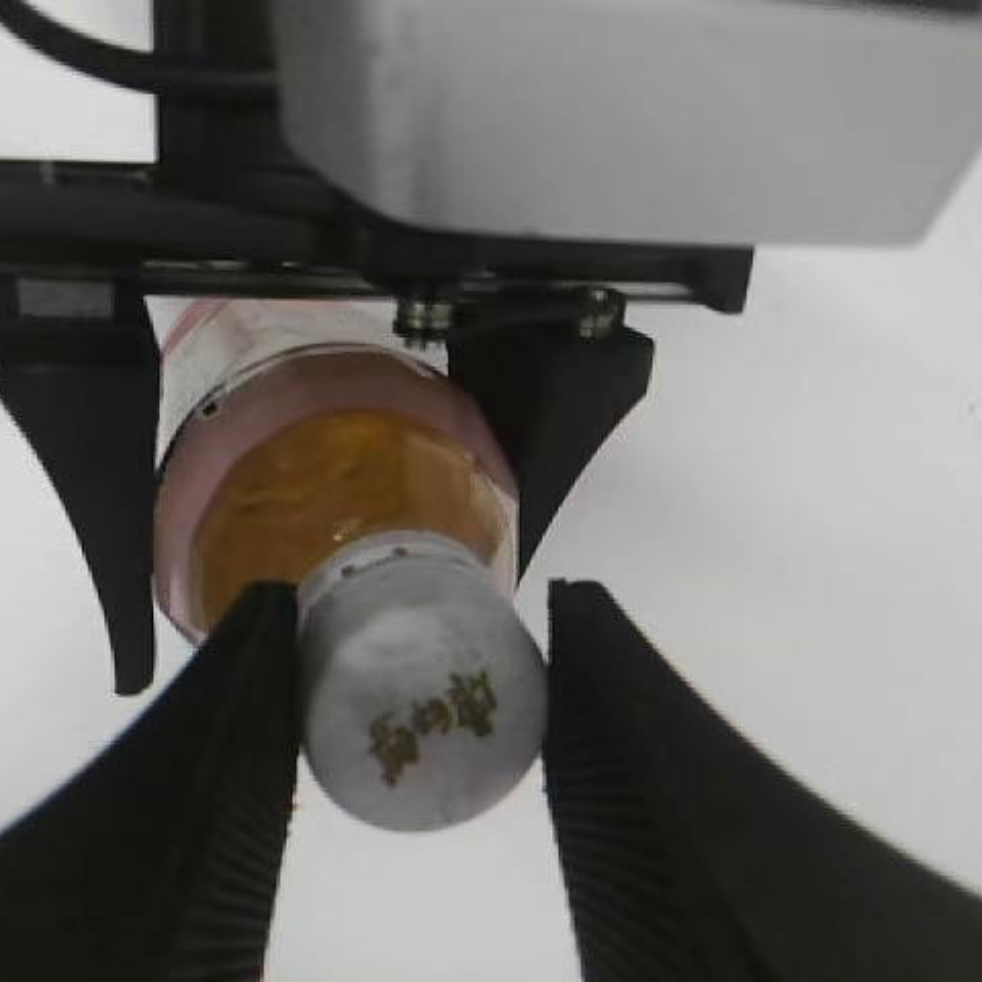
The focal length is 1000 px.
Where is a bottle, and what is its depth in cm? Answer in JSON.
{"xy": [330, 469], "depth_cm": 14.3}
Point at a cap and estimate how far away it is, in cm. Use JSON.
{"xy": [424, 670], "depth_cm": 10.6}
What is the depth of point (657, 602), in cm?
36.5
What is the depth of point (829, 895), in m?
0.063
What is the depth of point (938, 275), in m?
0.365
